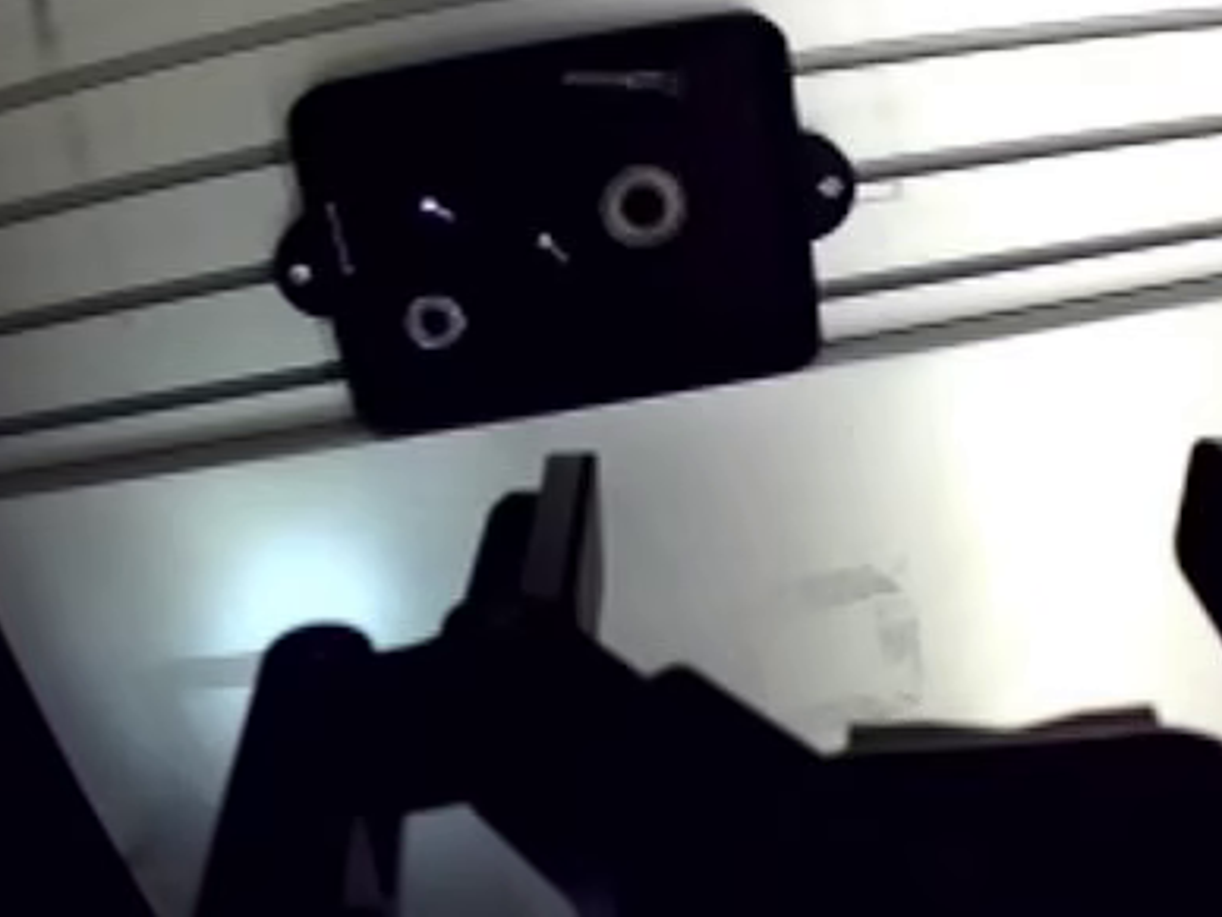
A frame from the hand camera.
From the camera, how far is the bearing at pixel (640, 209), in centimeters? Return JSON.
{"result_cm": 48.7}

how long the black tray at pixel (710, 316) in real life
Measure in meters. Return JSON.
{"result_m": 0.243}

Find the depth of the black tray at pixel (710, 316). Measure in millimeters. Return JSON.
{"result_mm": 505}

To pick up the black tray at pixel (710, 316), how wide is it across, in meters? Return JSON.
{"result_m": 0.153}

